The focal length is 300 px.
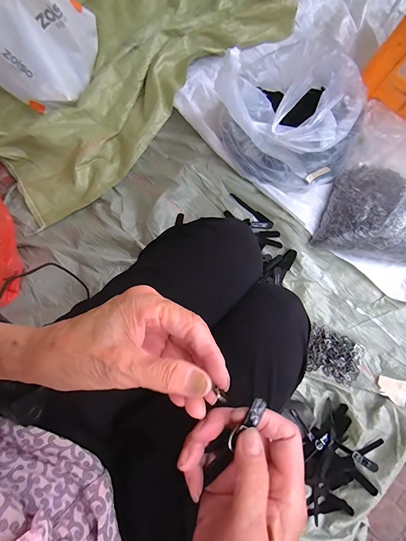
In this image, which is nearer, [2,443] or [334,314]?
[2,443]

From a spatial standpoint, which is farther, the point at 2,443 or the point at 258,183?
the point at 258,183

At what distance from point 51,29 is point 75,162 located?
0.317 m

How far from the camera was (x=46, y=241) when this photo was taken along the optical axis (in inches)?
29.25

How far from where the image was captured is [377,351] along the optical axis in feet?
2.341

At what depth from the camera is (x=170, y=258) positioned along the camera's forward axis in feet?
1.056

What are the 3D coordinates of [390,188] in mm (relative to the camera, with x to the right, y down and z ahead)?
(465, -203, 745)

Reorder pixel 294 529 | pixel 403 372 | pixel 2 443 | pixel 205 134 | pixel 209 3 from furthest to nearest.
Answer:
pixel 209 3
pixel 205 134
pixel 403 372
pixel 2 443
pixel 294 529

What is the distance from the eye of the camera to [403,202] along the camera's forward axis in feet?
2.205

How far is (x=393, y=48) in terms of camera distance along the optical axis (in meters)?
0.680

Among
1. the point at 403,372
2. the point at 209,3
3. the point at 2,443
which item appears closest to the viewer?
the point at 2,443

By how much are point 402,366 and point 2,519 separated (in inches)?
30.62

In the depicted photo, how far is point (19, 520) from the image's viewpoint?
7.76 inches

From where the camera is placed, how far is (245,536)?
0.580ft

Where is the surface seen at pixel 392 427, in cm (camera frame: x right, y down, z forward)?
(40.2, 33.3, 63.8)

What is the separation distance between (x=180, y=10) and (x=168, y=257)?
3.308 ft

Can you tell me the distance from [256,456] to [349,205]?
2.171ft

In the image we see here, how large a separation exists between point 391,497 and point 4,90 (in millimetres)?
1379

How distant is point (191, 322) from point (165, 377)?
0.042 m

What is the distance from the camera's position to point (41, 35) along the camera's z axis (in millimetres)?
735

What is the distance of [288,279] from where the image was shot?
749 mm

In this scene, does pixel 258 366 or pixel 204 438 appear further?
pixel 258 366

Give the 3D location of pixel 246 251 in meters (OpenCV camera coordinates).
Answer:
(0.047, -0.020, 0.323)
